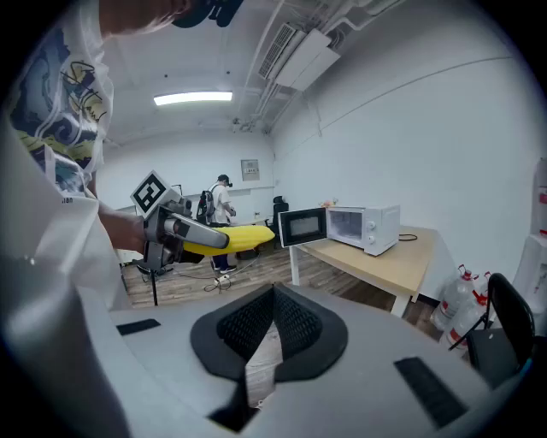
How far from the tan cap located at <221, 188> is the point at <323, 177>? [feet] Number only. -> not visible
